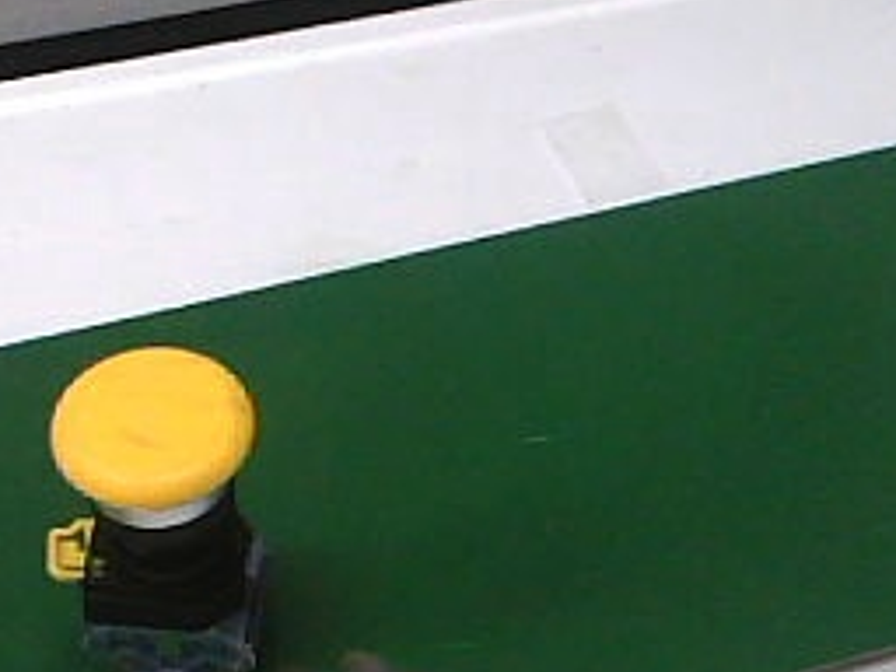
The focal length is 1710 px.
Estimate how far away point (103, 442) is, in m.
0.32
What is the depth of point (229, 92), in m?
0.61
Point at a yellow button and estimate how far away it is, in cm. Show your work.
Location: (155, 425)
Edges: (54, 428), (253, 428)
Apparent span = 253 − 54 = 199 px
Physical span ≈ 3.8 cm
Depth = focal length × physical span / apparent span = 1710 × 3.8 / 199 = 32.7 cm
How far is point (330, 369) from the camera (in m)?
0.42
